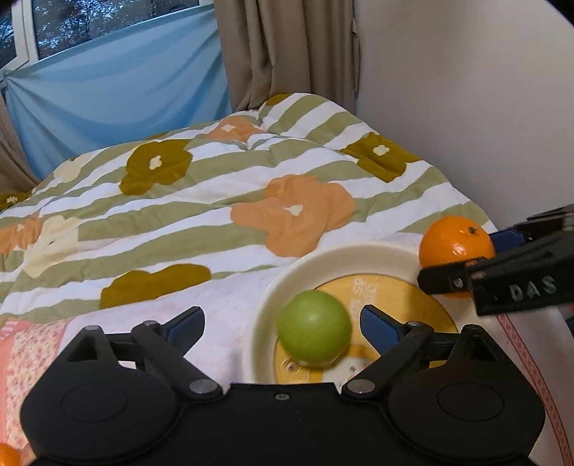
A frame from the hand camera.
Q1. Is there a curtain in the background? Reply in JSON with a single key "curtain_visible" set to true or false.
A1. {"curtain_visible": true}

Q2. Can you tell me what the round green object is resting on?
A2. The round green object is resting on a plate.

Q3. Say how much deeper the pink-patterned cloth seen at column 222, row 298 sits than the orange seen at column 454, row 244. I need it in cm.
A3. 10.3

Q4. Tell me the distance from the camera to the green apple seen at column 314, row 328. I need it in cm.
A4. 16.7

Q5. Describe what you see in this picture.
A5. A black gripper holds an orange object over a plate with a round green item on it, with a bed covered in striped floral bedding behind.

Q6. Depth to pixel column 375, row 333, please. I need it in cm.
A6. 12.0

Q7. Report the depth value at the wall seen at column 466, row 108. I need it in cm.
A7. 63.2

